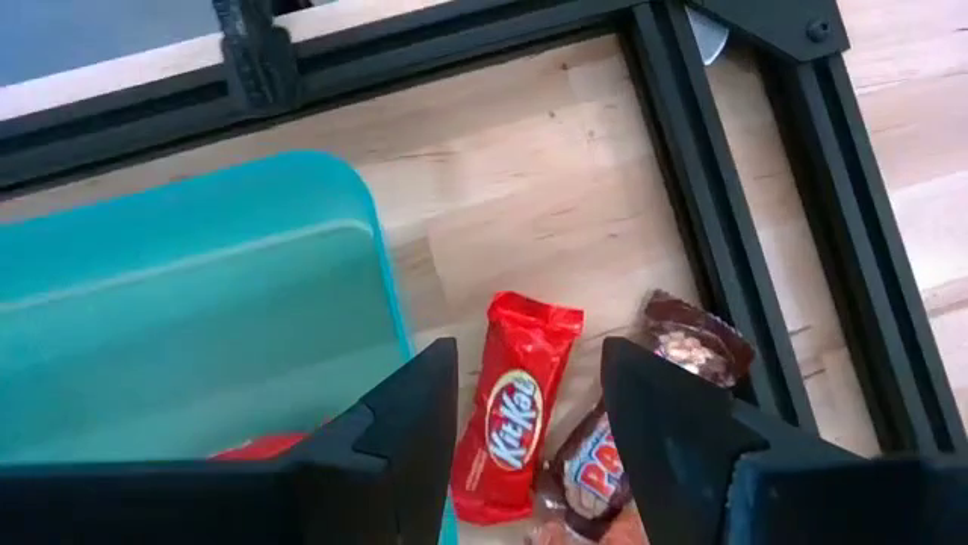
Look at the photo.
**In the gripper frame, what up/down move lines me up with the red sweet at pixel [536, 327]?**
down: 1.3 inches

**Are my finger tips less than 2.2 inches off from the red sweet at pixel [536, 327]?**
no

